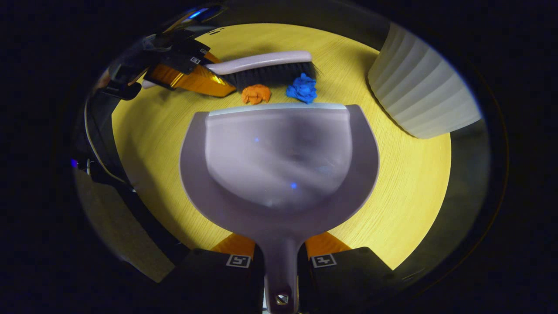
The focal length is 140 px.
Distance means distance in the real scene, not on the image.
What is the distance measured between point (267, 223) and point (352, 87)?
10.16 inches

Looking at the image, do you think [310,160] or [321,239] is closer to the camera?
[321,239]

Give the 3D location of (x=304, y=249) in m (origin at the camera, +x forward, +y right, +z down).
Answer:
(0.085, 0.019, 0.077)

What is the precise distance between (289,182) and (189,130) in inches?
5.60

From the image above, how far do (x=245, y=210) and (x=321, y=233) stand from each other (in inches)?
3.35

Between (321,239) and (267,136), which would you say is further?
(267,136)

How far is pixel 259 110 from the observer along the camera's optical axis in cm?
16.4

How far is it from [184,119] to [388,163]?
340mm

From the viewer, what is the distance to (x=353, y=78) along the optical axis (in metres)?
0.19

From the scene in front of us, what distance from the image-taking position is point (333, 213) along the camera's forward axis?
12.3cm

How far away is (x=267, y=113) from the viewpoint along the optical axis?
166 mm

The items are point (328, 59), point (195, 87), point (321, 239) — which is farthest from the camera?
point (328, 59)

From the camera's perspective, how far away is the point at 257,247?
0.09 meters

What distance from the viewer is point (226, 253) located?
76 mm

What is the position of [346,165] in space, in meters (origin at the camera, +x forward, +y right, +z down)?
(0.157, 0.082, 0.008)

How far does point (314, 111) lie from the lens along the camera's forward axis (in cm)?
16.3

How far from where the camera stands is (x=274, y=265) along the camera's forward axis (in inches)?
2.85

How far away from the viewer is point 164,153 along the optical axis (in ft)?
0.61

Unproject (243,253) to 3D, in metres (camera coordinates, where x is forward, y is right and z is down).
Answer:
(0.079, -0.027, 0.078)

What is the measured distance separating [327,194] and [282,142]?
0.09 meters

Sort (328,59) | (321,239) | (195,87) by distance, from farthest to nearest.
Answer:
(328,59)
(195,87)
(321,239)

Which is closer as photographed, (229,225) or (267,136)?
(229,225)

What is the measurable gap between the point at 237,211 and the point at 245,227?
0.03 metres
